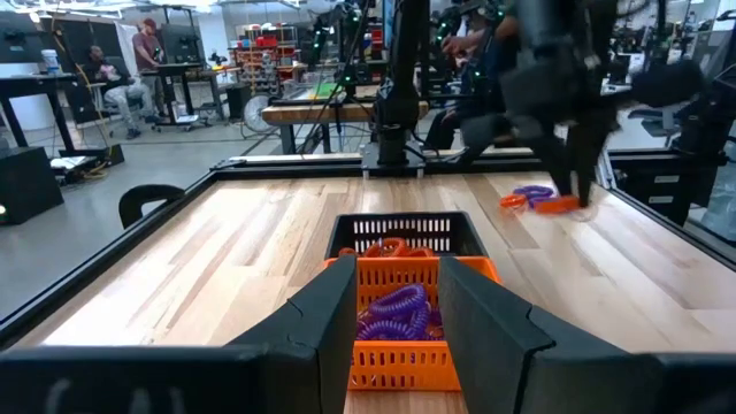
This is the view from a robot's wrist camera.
how far is the orange bin at [399, 366] away from the gripper tips -> 7.3 inches
How far do the arm's fingertips sit from the black bin at [443, 231]? -> 14.0 inches
